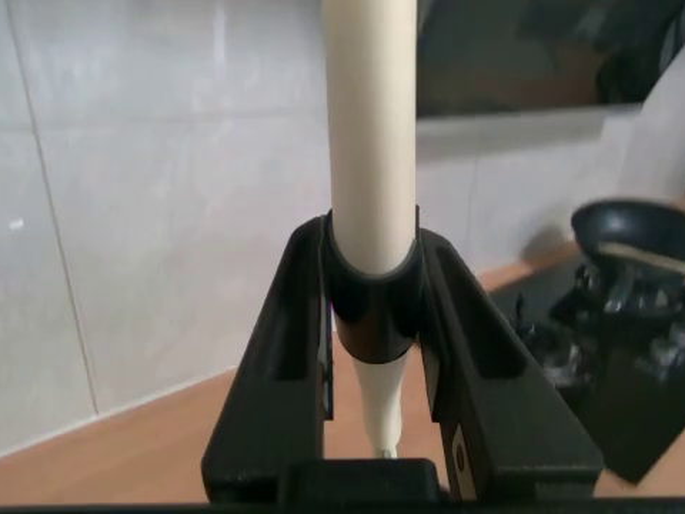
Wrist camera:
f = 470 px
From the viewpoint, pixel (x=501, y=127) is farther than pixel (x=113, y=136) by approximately 364 mm.
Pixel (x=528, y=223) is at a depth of 1090 mm.
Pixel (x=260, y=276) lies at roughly 766 mm from the camera.
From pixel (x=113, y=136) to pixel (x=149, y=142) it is 43 mm.
